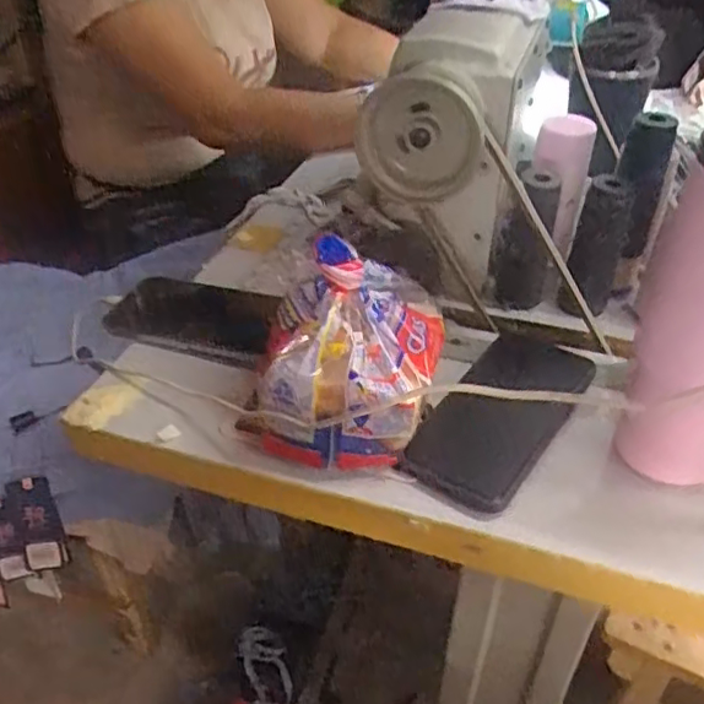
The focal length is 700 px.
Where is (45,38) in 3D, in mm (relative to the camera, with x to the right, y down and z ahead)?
(-369, -377, 842)

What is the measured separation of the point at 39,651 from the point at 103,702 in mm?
131

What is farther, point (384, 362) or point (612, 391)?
point (612, 391)

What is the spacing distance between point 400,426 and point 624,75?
1.516 ft

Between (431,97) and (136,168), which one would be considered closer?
(431,97)

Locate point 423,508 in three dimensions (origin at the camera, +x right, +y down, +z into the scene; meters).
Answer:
(0.046, 0.100, 0.446)

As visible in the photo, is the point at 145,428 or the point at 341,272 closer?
the point at 341,272

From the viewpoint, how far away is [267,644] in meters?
0.964

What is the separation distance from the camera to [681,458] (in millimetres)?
450

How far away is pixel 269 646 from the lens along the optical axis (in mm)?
961

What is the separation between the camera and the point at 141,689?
1086 mm

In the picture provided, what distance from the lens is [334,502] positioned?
464mm

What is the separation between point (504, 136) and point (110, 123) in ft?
1.812

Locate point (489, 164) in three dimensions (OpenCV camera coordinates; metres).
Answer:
(0.103, -0.140, 0.523)

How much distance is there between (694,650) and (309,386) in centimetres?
50.0

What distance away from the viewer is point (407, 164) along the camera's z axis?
19.62 inches

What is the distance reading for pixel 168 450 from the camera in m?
0.486

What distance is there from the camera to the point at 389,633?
113.1 cm

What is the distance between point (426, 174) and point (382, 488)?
229mm

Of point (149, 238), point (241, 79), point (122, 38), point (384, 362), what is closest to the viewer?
point (384, 362)

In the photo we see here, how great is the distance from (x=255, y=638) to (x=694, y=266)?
0.808 metres

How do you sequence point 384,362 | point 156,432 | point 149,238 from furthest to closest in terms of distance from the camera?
point 149,238 → point 156,432 → point 384,362

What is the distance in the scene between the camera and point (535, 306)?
59.8 centimetres
